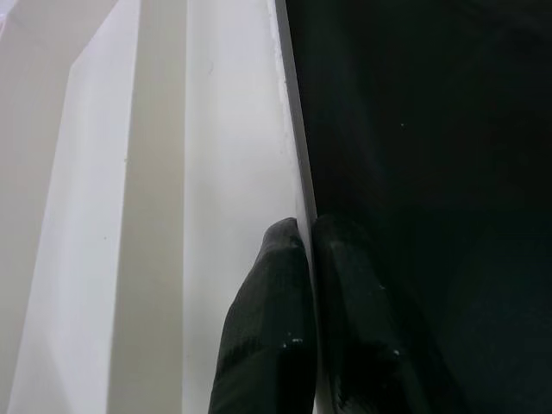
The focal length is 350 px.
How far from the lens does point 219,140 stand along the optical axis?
0.506 ft

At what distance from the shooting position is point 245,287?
0.070 meters

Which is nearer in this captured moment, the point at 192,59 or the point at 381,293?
the point at 381,293

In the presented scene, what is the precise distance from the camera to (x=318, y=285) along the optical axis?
0.251 feet

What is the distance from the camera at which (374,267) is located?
65 millimetres

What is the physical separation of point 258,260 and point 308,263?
0.011 m

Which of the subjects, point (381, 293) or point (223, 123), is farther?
point (223, 123)

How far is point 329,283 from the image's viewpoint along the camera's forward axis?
0.069 meters

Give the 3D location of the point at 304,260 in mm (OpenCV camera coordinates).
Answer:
(5, 11, 72)

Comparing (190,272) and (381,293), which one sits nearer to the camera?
(381,293)

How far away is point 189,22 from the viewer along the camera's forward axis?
0.653ft

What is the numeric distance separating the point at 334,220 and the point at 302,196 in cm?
1.7

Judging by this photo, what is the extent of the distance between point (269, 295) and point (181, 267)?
0.279ft

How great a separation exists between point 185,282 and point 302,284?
0.082 metres

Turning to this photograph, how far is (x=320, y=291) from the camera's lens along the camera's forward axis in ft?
0.247

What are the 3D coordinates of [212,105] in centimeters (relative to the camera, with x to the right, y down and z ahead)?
(-3.1, -4.7, 16.5)

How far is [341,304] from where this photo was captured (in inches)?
2.51

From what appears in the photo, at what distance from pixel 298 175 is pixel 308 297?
0.047m

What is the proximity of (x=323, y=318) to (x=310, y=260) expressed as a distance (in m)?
0.015

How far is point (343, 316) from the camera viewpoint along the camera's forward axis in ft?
0.204

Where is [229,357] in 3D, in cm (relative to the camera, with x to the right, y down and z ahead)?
(-0.9, 2.6, 6.0)
